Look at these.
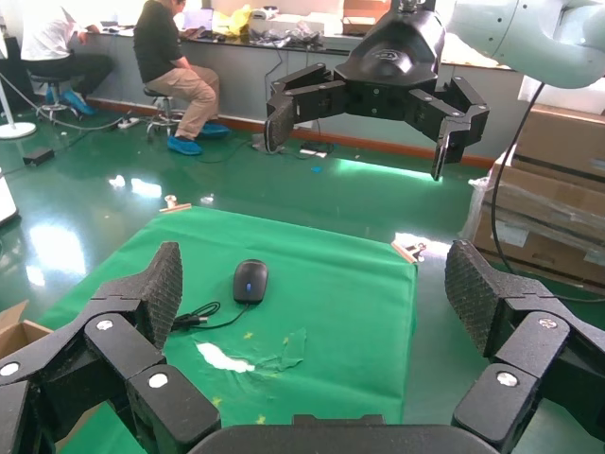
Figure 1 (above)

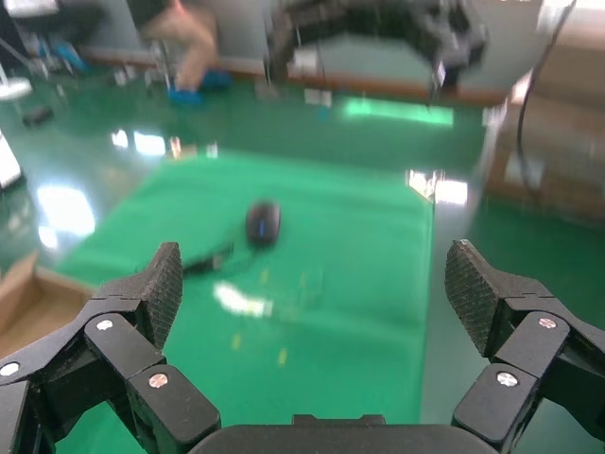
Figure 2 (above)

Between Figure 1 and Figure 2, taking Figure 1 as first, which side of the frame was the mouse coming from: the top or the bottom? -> The bottom
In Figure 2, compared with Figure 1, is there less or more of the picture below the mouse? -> More
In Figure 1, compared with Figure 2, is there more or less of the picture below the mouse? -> Less
